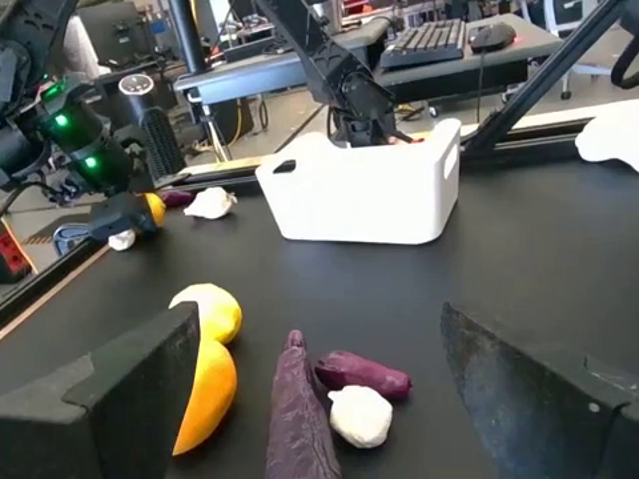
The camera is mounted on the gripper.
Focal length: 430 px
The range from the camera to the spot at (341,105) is 0.532 m.
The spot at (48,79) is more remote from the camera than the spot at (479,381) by 0.348 m.
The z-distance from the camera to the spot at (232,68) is 0.943 m.
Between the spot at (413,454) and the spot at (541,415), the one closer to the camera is the spot at (541,415).
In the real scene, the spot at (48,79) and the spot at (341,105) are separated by 0.331 m, point to point.
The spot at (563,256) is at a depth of 0.362 m.
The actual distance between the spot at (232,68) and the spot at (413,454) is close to 0.896 m.
